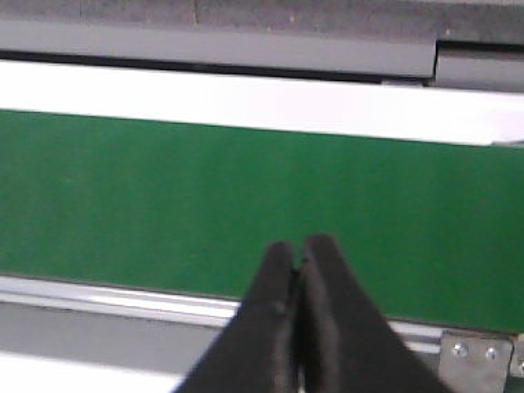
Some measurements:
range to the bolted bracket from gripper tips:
25.6 cm.
